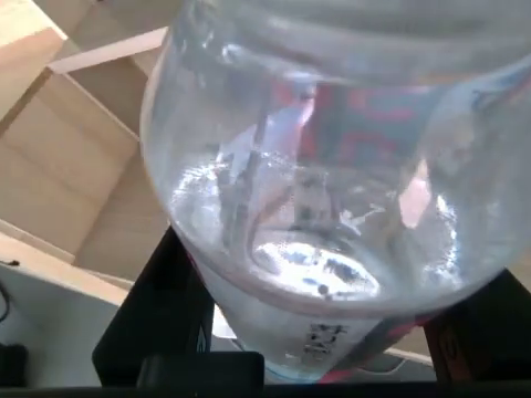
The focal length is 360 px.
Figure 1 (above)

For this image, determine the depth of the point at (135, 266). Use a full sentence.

From where the picture was taken, the point at (135, 266) is about 68.3 centimetres away.

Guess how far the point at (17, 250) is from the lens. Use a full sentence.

The estimated depth of the point at (17, 250) from the camera is 76.0 centimetres.

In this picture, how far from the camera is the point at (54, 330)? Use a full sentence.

From the lens, the point at (54, 330) is about 196.2 centimetres away.

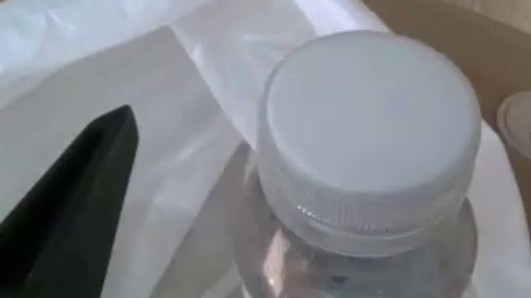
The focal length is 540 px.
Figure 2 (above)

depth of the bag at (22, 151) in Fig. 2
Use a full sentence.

As far as I can tell, the bag at (22, 151) in Fig. 2 is 32.8 centimetres from the camera.

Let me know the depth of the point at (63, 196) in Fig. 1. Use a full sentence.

The camera's distance to the point at (63, 196) in Fig. 1 comes out to 76.2 centimetres.

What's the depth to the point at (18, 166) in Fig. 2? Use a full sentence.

The distance from the camera to the point at (18, 166) in Fig. 2 is 32.2 centimetres.

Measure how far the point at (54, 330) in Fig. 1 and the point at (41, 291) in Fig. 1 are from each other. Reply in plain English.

Straight-line distance, the point at (54, 330) in Fig. 1 to the point at (41, 291) in Fig. 1: 36.2 centimetres.

